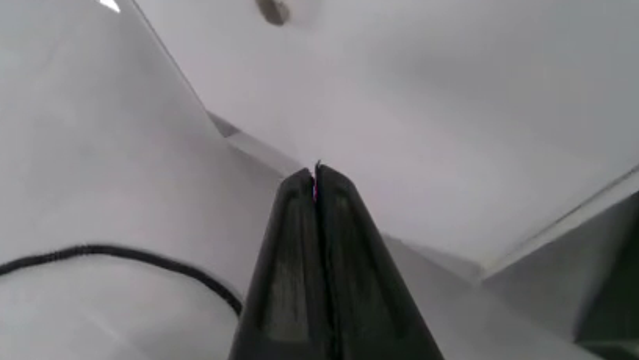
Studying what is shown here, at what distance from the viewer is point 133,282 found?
1.014 meters

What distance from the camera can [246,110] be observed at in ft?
2.658

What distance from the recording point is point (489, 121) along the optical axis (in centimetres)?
42.8

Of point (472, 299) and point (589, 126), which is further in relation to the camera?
point (472, 299)

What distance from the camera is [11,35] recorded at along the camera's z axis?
119.7 centimetres

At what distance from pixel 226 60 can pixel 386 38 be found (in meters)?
0.315

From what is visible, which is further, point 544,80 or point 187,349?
point 187,349

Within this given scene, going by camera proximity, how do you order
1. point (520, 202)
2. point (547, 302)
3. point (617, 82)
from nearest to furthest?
1. point (617, 82)
2. point (520, 202)
3. point (547, 302)

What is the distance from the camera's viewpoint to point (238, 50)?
611 millimetres

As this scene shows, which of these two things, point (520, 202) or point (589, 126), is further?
point (520, 202)

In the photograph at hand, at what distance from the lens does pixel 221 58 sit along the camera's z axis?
67.3cm

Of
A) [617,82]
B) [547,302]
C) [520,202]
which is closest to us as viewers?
[617,82]

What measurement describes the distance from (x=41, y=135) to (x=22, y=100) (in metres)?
0.106

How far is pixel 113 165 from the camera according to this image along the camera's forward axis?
1.079 meters

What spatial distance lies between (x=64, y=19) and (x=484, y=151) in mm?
1099

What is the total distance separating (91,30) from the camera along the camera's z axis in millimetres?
1171

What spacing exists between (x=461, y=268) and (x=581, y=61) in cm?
63.1

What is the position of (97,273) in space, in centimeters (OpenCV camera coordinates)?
(-46.7, 19.5, 102.8)

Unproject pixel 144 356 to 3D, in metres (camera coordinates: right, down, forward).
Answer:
(-0.350, 0.352, 0.975)

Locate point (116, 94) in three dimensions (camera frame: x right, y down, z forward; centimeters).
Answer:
(-45.6, -19.2, 112.0)

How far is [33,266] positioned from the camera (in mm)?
1047

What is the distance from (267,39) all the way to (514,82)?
266mm

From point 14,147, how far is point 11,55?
0.781ft
